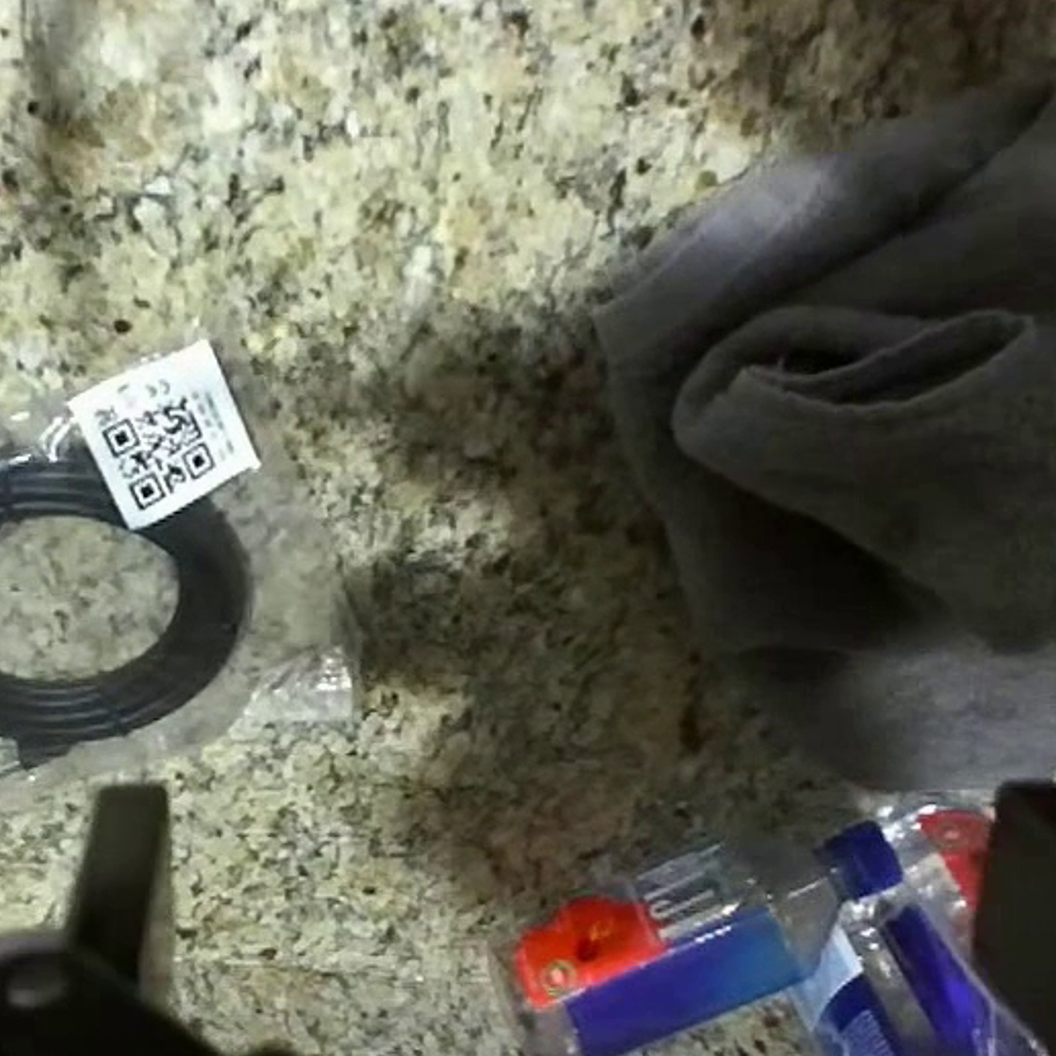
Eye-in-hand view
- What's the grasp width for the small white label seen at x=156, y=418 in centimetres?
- 4.9 centimeters
